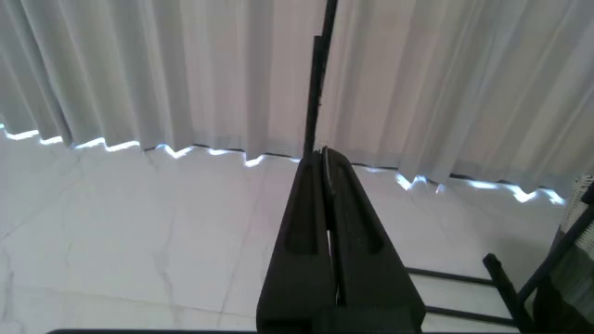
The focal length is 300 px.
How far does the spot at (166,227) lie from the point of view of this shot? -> 3.7 ft
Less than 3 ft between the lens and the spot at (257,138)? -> no
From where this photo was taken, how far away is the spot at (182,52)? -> 4.4 ft
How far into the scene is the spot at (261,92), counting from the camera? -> 4.6 ft
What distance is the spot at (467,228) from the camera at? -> 4.2 ft
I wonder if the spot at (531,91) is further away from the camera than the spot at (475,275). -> yes
